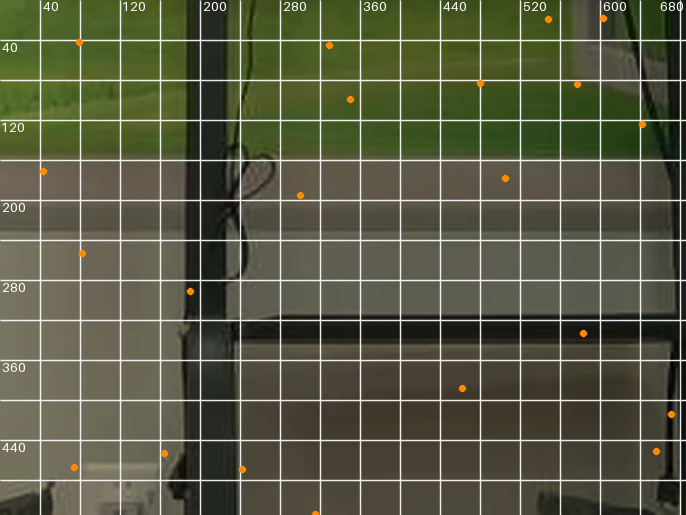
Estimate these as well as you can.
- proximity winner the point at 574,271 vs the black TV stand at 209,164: the black TV stand at 209,164
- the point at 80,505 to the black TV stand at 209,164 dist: 16 in
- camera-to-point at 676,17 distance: 44 in
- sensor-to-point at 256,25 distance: 45 in
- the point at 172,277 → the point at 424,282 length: 11 in
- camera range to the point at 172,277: 44 in
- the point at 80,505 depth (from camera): 43 in
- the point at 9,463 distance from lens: 42 in
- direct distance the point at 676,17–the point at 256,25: 18 in
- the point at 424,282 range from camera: 46 in
